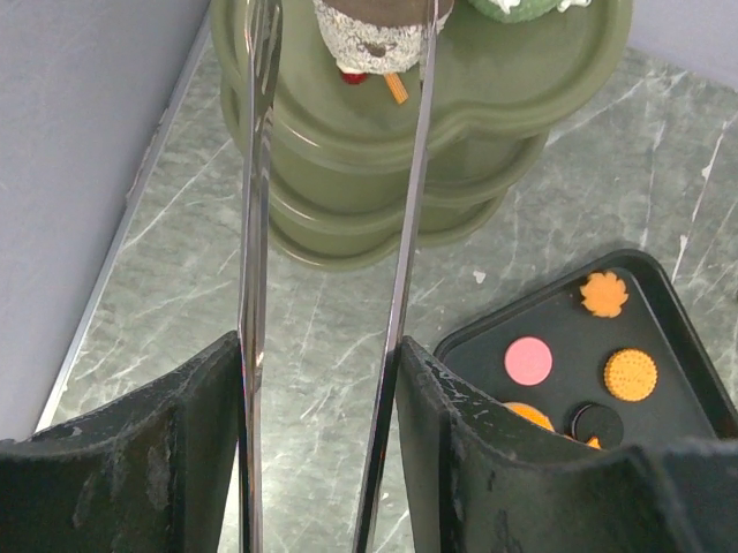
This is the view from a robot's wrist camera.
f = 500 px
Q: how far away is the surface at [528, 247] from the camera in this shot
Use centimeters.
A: It's roughly 48.5 cm from the lens.
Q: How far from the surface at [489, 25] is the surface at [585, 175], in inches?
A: My estimate is 12.1 in.
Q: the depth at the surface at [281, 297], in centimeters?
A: Roughly 46.0 cm from the viewpoint.
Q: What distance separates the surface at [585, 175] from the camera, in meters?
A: Maybe 0.495 m.
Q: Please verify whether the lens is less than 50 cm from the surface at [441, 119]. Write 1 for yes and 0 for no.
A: 1
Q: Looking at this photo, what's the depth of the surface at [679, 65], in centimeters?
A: About 51.3 cm from the camera.
